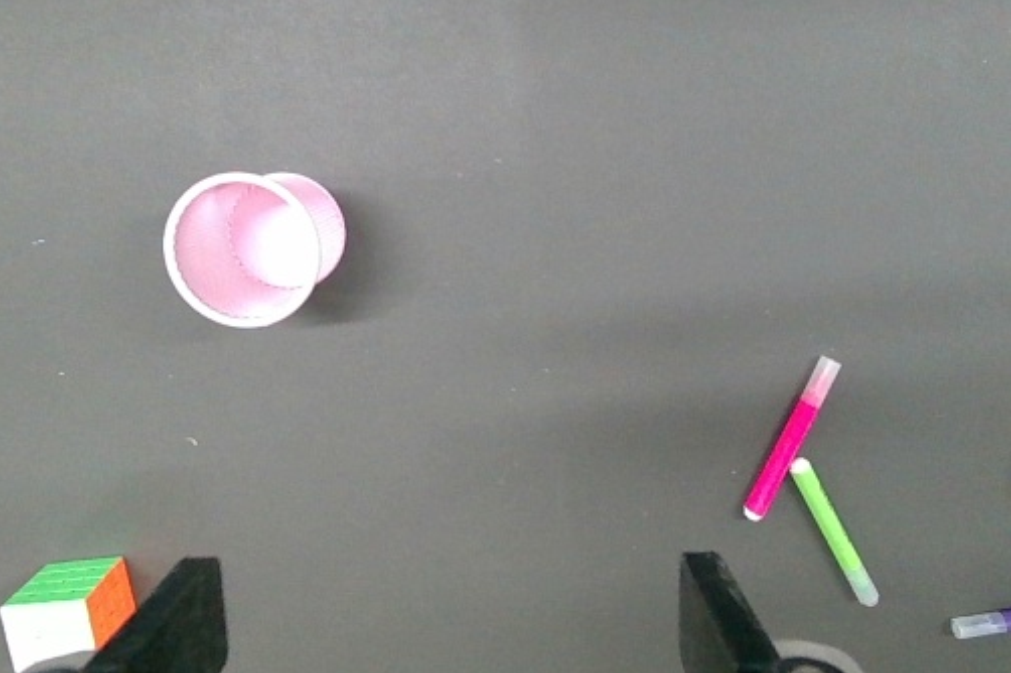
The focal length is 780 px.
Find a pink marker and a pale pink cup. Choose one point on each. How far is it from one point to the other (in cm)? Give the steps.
Pink marker: pixel (804, 414), depth ≈ 56.4 cm
Pale pink cup: pixel (252, 240), depth ≈ 54.0 cm
Gap in the image plane ≈ 41.1 cm
Depth gap = 56.4 - 54.0 = 2.4 cm
Distance = sqrt(gap in the image plane^2 + depth gap^2) = sqrt(41.1^2 + 2.4^2) = 41.2 cm
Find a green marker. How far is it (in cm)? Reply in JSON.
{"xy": [804, 474], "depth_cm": 57.3}
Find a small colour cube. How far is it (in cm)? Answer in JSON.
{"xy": [75, 603], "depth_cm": 54.0}
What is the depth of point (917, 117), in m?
0.528
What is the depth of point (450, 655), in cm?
61.4
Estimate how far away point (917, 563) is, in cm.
59.9
